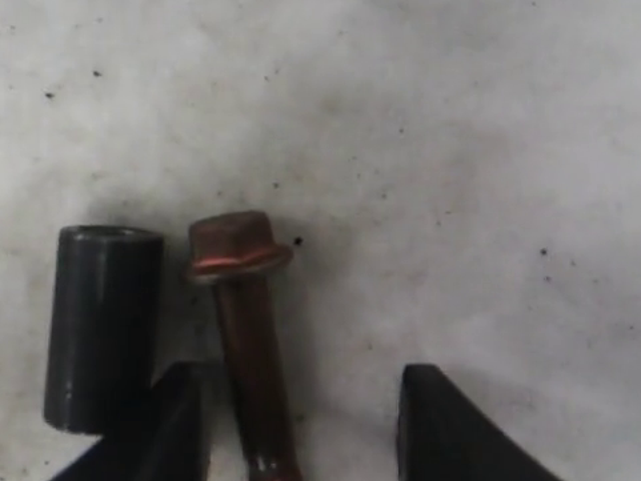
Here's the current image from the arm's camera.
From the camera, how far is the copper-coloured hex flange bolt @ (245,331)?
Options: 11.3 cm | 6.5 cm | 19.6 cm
11.3 cm
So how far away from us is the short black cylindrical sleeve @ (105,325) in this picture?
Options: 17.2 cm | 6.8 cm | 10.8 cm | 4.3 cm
10.8 cm
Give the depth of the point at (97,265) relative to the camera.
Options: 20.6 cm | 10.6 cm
10.6 cm
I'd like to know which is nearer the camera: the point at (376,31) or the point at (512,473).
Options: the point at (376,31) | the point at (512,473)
the point at (512,473)
